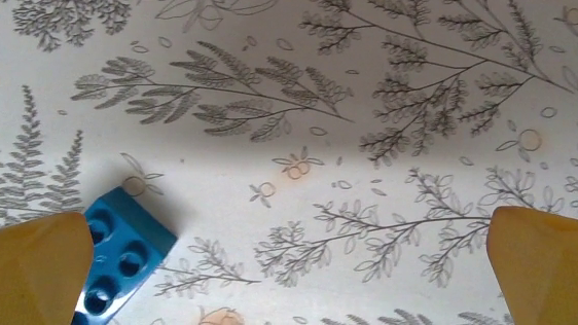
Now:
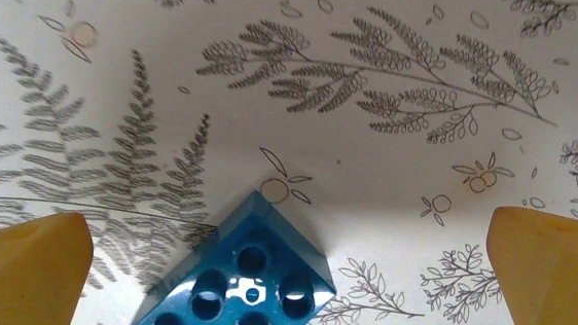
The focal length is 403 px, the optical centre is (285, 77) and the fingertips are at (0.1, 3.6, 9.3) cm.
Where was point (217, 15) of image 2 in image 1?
[85, 55]
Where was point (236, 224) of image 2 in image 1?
[90, 209]
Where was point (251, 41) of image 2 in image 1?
[111, 73]
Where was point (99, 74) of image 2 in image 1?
out of view
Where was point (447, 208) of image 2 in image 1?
[272, 193]
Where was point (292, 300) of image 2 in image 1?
[130, 264]
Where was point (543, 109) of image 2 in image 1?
[341, 110]
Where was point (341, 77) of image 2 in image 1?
[180, 95]
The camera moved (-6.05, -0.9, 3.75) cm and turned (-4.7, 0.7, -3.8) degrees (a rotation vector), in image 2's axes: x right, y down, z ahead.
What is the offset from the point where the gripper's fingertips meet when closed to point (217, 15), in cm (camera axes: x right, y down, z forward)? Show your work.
Same point in image 1: (85, 55)
Lens distortion: small
Without the rotation = (85, 55) rotated by (4.7, -0.7, 3.8) degrees = (80, 8)
Disparity in x = 80 - 217 = -137 px
Pixels from centre = 80 - 285 = -205 px
Depth = (focal length * move right - pixels from centre * move ahead) / disparity = (403 * (-6.05) - (-205) * 3.75) / (-137) = (-2438.15 - (-768.75)) / (-137) = -1669.4 / (-137) = 12.2 cm
Right of the camera = (x - centre x) * depth / focal length = (217 - 285) * 12.2 / 403 = -2.1 cm
Down from the camera = (y - centre y) * depth / focal length = (15 - 77) * 12.2 / 403 = -1.9 cm
From the fingertips = (right, down, depth) - fingertips = (-2.1, -1.9, 12.2) - (0.1, 3.6, 9.3) = (-2.2, -5.5, 2.9) cm
Between the fingers? no
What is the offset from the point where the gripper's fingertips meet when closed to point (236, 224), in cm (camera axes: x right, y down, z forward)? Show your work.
Same point in image 1: (90, 209)
Lens distortion: small
Without the rotation = (90, 209) rotated by (4.7, -0.7, 3.8) degrees = (81, 161)
Disparity in x = 81 - 236 = -155 px
Pixels from centre = 81 - 285 = -204 px
Depth = (focal length * move right - pixels from centre * move ahead) / disparity = (403 * (-6.05) - (-204) * 3.75) / (-155) = (-2438.15 - (-765)) / (-155) = -1673.15 / (-155) = 10.8 cm
Right of the camera = (x - centre x) * depth / focal length = (236 - 285) * 10.8 / 403 = -1.3 cm
Down from the camera = (y - centre y) * depth / focal length = (224 - 77) * 10.8 / 403 = 3.9 cm
From the fingertips = (right, down, depth) - fingertips = (-1.3, 3.9, 10.8) - (0.1, 3.6, 9.3) = (-1.4, 0.3, 1.5) cm
Between the fingers? maybe
